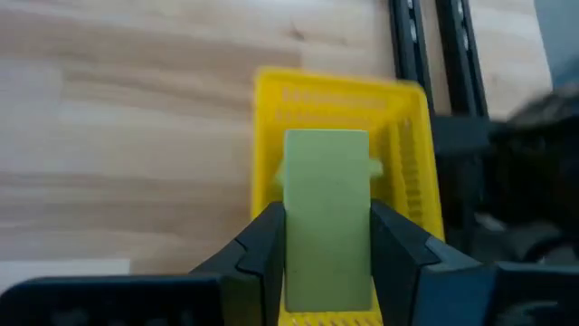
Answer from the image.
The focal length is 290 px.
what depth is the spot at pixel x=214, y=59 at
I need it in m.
I'd say 0.231 m.
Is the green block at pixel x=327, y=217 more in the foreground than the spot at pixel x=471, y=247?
yes
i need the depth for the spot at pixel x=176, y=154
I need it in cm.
Somewhere near 20.8 cm.
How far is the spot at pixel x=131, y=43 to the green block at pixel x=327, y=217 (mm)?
I get 211 mm.
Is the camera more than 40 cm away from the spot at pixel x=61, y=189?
no
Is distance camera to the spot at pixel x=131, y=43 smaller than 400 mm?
yes
